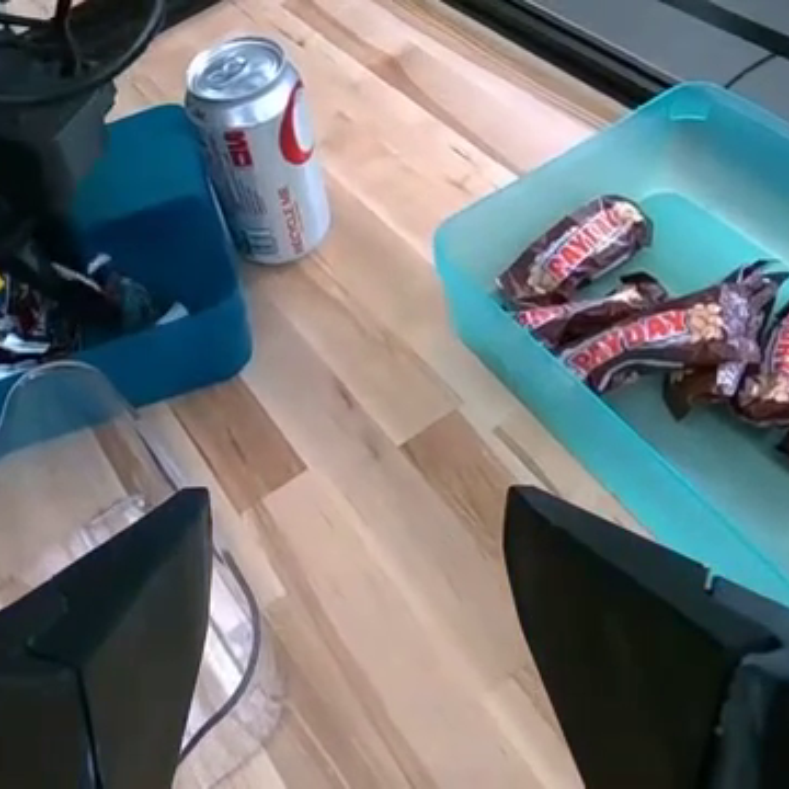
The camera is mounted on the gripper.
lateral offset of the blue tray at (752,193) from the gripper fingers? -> 235 mm right.
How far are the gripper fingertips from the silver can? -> ~301 mm.
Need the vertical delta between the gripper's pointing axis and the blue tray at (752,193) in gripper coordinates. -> 23 mm up.
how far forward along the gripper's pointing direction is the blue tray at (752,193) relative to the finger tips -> ~307 mm.
